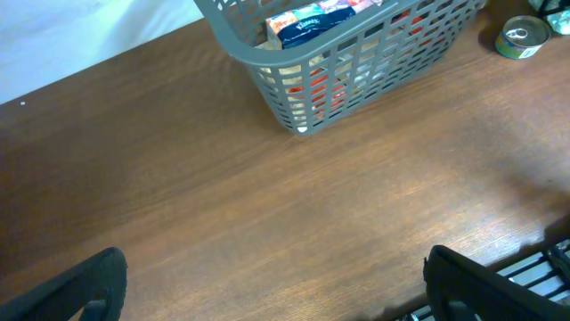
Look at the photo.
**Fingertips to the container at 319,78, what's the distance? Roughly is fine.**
32 cm

